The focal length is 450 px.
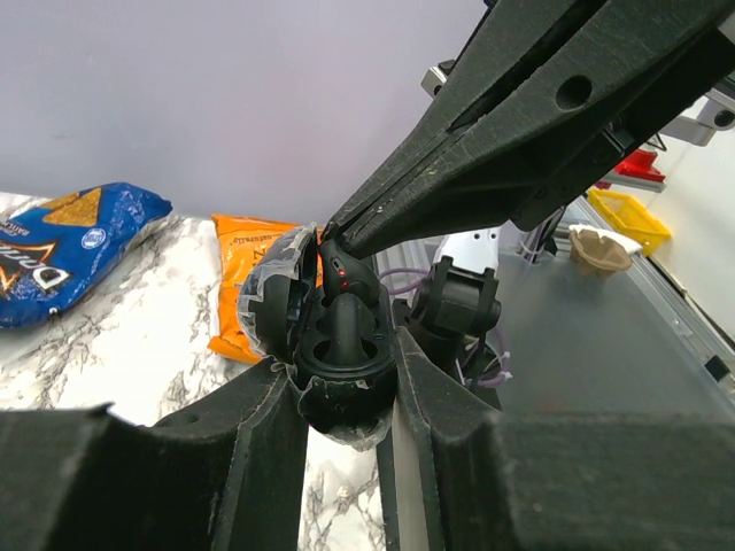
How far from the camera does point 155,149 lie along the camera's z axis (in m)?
0.68

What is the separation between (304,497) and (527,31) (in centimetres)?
40.3

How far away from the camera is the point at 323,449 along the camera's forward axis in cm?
44.7

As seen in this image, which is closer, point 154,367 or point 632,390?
point 154,367

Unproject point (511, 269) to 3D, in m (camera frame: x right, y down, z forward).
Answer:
(0.246, -0.021, 0.785)

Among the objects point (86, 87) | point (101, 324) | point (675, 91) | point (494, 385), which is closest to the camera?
point (675, 91)

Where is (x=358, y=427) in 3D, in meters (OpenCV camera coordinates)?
(-0.003, 0.032, 0.099)

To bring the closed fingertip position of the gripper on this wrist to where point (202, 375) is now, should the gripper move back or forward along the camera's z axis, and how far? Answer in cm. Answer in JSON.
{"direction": "forward", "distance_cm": 33.2}

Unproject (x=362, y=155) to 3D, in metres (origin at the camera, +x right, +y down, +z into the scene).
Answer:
(-0.013, -0.198, 0.708)

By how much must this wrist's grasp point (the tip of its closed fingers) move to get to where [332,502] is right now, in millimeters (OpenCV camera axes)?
(-29, 184, 260)

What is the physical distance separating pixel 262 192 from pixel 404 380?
2.241 feet

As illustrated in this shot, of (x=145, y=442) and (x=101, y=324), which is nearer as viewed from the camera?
(x=145, y=442)

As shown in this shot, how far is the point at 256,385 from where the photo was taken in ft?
0.31

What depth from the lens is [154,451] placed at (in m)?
0.04

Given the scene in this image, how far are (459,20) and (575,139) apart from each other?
21.61 inches

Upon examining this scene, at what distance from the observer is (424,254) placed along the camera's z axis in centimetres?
75.9

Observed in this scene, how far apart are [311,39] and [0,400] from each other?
1.771 feet

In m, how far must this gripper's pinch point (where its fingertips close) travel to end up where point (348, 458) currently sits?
0.34

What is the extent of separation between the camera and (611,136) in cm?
14.3

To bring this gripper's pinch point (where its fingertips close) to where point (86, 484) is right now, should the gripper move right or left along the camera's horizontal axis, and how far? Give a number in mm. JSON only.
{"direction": "left", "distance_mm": 16}

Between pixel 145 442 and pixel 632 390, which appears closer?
pixel 145 442

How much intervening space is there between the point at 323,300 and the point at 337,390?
0.123 ft

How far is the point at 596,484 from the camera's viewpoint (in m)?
0.03

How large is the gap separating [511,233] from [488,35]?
73.2 cm

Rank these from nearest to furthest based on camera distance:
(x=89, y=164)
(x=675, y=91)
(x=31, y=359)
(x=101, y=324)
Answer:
(x=675, y=91)
(x=31, y=359)
(x=101, y=324)
(x=89, y=164)

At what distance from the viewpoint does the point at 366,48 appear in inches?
23.97

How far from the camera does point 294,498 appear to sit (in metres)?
0.11
